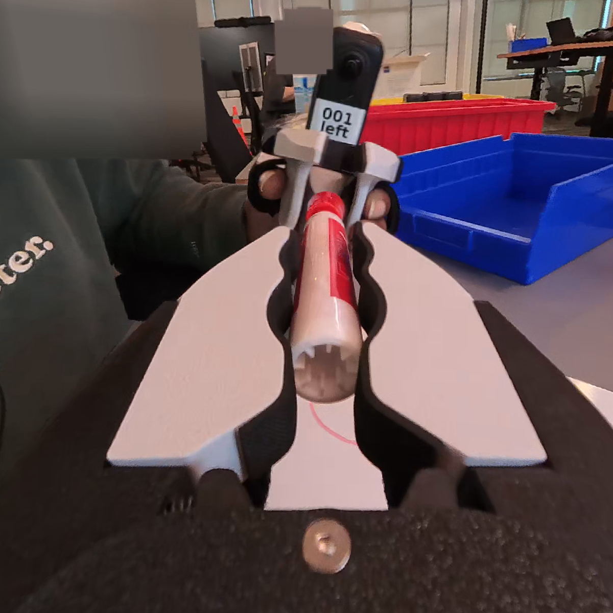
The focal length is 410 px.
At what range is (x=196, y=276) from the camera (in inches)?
16.19

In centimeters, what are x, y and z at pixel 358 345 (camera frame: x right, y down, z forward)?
(1.2, 0.8, 9.1)

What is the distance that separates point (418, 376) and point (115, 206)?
1.274 feet

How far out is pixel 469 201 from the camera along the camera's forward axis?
1.947 ft

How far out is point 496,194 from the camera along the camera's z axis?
626 millimetres

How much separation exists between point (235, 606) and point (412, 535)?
0.022m

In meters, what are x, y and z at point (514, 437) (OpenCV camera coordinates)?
(0.033, 0.020, 0.067)

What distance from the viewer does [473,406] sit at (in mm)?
72

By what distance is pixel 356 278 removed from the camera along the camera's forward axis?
0.128 meters

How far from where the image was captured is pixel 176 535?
0.181 ft

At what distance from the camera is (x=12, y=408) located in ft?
0.816

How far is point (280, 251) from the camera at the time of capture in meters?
0.112

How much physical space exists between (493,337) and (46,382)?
0.280 meters

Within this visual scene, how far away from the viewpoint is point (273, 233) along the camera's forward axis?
119 millimetres

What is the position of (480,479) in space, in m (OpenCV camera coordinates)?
(0.026, 0.025, 0.063)
